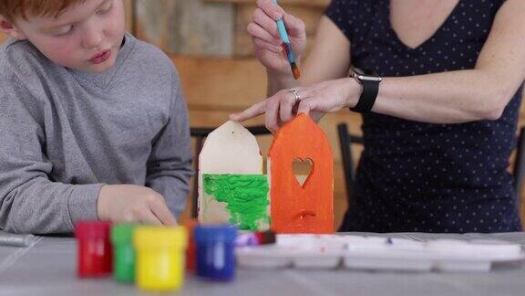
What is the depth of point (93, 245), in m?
0.836
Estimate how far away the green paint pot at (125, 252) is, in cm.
80.8
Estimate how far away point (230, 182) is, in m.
1.038
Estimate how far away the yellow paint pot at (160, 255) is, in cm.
77.0
